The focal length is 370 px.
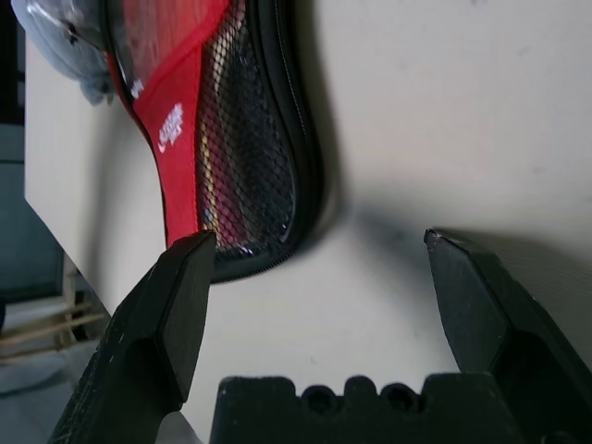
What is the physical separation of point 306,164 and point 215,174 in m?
0.053

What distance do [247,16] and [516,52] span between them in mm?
105

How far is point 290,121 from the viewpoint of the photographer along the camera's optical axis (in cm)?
14.9

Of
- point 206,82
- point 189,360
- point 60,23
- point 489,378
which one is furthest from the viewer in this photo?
point 60,23

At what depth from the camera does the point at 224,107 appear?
171 mm

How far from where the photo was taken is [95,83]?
0.293 metres

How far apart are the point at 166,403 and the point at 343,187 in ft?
0.325

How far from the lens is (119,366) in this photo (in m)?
0.066

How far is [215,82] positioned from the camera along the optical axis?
173 mm

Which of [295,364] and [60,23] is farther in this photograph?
[60,23]

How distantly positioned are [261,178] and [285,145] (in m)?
0.020

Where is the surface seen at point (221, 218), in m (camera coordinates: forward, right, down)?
(0.181, -0.034, -0.001)

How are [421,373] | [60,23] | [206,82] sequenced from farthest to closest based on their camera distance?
[60,23]
[206,82]
[421,373]

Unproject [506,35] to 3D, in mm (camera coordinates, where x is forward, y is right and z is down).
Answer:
(104, 63, -54)

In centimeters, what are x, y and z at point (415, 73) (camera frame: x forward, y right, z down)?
(12.3, 4.3, -5.1)

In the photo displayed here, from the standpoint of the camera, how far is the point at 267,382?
63 mm

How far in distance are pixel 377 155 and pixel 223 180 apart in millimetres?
77

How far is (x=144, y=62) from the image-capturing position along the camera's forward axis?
0.226m

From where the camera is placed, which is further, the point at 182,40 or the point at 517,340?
the point at 182,40

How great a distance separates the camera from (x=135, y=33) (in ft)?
0.754

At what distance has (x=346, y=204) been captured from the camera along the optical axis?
147 millimetres

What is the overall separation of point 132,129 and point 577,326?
0.283 m

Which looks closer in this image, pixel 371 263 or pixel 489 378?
pixel 489 378
